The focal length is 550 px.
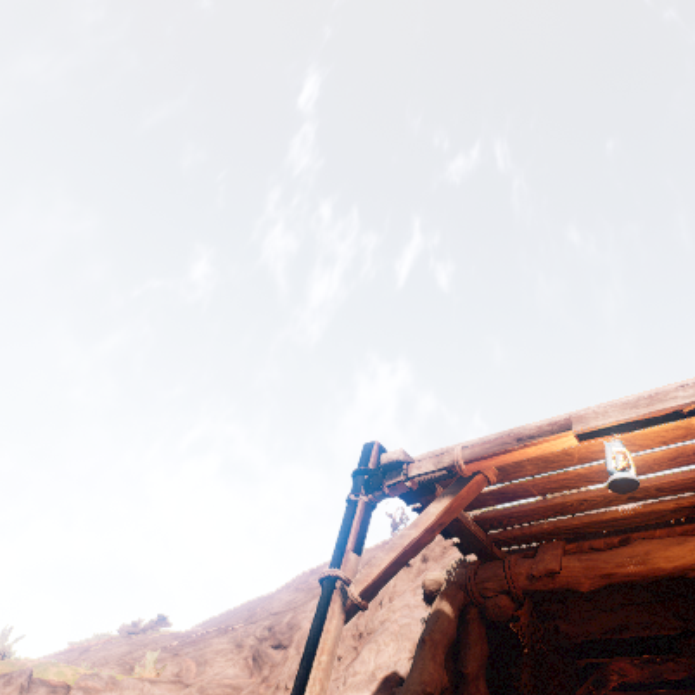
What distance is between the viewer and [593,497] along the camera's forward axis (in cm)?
559

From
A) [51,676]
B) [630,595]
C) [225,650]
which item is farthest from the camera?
[225,650]

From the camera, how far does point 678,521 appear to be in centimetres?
582

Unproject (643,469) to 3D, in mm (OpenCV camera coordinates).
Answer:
(2961, 1251, 5141)

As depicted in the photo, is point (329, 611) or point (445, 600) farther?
point (445, 600)

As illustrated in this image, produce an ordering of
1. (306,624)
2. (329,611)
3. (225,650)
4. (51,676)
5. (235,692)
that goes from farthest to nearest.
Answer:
(306,624) → (225,650) → (235,692) → (51,676) → (329,611)

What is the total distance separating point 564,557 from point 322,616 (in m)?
3.04

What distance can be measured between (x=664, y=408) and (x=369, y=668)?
4.51 metres

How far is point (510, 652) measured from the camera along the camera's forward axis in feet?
22.0

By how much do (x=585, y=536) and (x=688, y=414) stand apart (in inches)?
116

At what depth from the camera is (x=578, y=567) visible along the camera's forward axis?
5.91 m

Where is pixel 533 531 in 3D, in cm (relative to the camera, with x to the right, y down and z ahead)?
(225, 226, 626)

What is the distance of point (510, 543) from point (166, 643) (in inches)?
254

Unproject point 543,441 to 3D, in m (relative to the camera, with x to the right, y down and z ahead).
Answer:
(1.74, 0.87, 4.66)

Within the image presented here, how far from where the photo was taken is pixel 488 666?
22.4 feet

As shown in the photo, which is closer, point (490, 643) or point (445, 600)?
point (445, 600)

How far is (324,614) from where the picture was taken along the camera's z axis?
16.2ft

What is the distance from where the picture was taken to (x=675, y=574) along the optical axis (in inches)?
211

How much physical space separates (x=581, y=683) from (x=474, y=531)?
3.85m

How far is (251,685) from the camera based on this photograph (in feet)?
23.7

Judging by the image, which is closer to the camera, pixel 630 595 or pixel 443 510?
pixel 443 510

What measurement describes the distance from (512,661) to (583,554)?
90.7 inches

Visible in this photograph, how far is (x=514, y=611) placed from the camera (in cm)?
636
